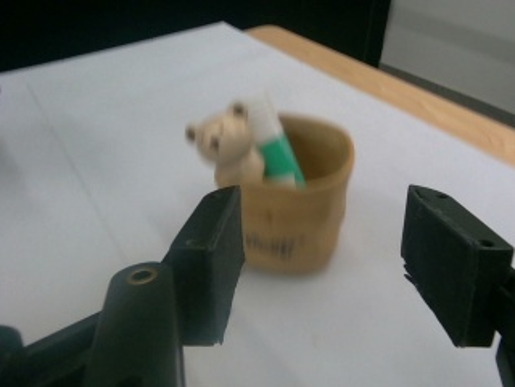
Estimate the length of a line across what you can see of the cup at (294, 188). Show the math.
Physical size ≈ 9.6 cm
Opposite edges: (277, 274), (308, 119)
Size in the image = √((308 − 277)² + (274 − 119)²) = 158 px
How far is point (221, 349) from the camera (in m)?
0.187
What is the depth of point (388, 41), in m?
1.699
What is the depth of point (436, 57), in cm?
156.8
